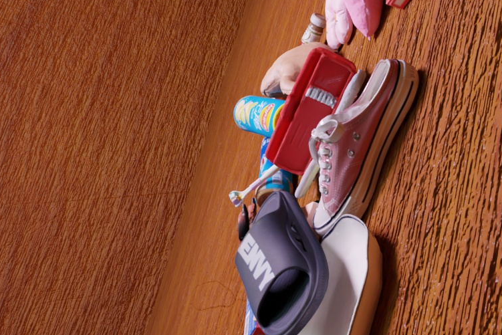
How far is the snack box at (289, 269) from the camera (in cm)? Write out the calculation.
Opposite edges: (264, 202), (302, 328)
Real size across the line of sight ~ 17.2 cm
Size in pixels = sqrt((302 - 264)**2 + (328 - 202)**2) = 132 px
Focal length ~ 610 px
Distance from the camera = focal length * real size / size in pixels = 610 * 17.2 / 132 = 79.5 cm
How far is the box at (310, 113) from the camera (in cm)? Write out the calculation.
Opposite edges: (338, 54), (278, 166)
Real size across the line of sight ~ 18.3 cm
Size in pixels = sqrt((338 - 278)**2 + (166 - 54)**2) = 127 px
Distance from the camera = focal length * real size / size in pixels = 610 * 18.3 / 127 = 87.9 cm
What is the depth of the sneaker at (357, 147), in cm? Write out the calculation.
Opposite edges: (395, 59), (318, 234)
Real size across the line of sight ~ 22.5 cm
Size in pixels = sqrt((395 - 318)**2 + (234 - 59)**2) = 191 px
Distance from the camera = focal length * real size / size in pixels = 610 * 22.5 / 191 = 71.9 cm
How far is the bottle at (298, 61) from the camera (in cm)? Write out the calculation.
Opposite edges: (324, 17), (264, 95)
Real size across the line of sight ~ 19.2 cm
Size in pixels = sqrt((324 - 264)**2 + (95 - 17)**2) = 98 px
Distance from the camera = focal length * real size / size in pixels = 610 * 19.2 / 98 = 119.5 cm
